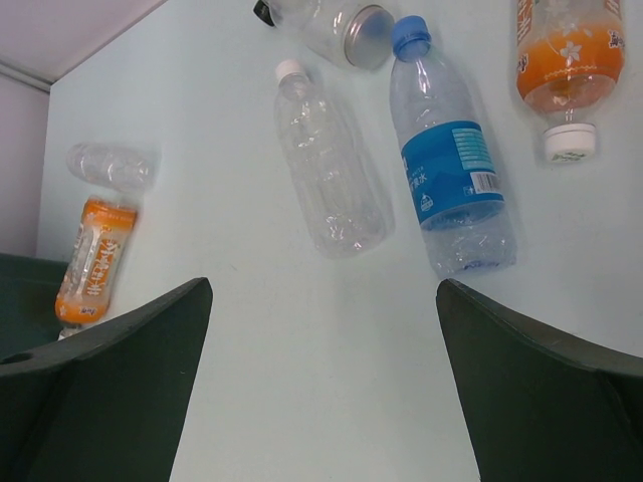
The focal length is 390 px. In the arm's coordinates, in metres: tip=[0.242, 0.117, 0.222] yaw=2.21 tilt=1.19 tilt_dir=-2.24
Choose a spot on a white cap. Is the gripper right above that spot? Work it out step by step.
White cap: pixel (570, 143)
Spot straight below the gripper: (465, 310)
Gap right in the picture ~ 0.088 m
Gap up in the picture ~ 0.102 m
Picture right, in the arm's axes = (cos(yaw), sin(yaw)) = (cos(2.21), sin(2.21)) = (-0.597, 0.803)
Picture up, in the arm's axes = (-sin(yaw), cos(yaw)) = (-0.803, -0.597)
Move = gap right * picture right + gap up * picture up = 0.088 * (-0.597, 0.803) + 0.102 * (-0.803, -0.597) = (-0.134, 0.010) m
Goal = tip + move = (0.242, 0.117) + (-0.134, 0.010) = (0.108, 0.127) m
Length of the move = sqrt((-0.134)**2 + 0.010**2) = 0.134 m
Lined up (within 0.02 m)? 0.134 >= 0.02, so no
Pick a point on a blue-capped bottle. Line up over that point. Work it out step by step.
Blue-capped bottle: pixel (454, 185)
Spot straight below the gripper: (465, 310)
Gap right in the picture ~ 0.016 m, ignoring height (the point only appears left of the landing spot because of the viewpoint)
Gap up in the picture ~ 0.082 m
Picture right, in the arm's axes = (cos(yaw), sin(yaw)) = (cos(2.21), sin(2.21)) = (-0.597, 0.803)
Picture up, in the arm's axes = (-sin(yaw), cos(yaw)) = (-0.803, -0.597)
Move = gap right * picture right + gap up * picture up = 0.016 * (-0.597, 0.803) + 0.082 * (-0.803, -0.597) = (-0.075, -0.036) m
Goal = tip + move = (0.242, 0.117) + (-0.075, -0.036) = (0.167, 0.081) m
Length of the move = sqrt((-0.075)**2 + (-0.036)**2) = 0.083 m
Lined up to begin with (within 0.02 m)? 0.083 >= 0.02, so no
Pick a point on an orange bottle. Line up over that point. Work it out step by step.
Orange bottle: pixel (570, 39)
Spot straight below the gripper: (465, 310)
Gap right in the picture ~ 0.096 m
Gap up in the picture ~ 0.161 m
Picture right, in the arm's axes = (cos(yaw), sin(yaw)) = (cos(2.21), sin(2.21)) = (-0.597, 0.803)
Picture up, in the arm's axes = (-sin(yaw), cos(yaw)) = (-0.803, -0.597)
Move = gap right * picture right + gap up * picture up = 0.096 * (-0.597, 0.803) + 0.161 * (-0.803, -0.597) = (-0.187, -0.019) m
Goal = tip + move = (0.242, 0.117) + (-0.187, -0.019) = (0.055, 0.098) m
Length of the move = sqrt((-0.187)**2 + (-0.019)**2) = 0.188 m
Lined up to begin with (within 0.02 m)? 0.188 >= 0.02, so no
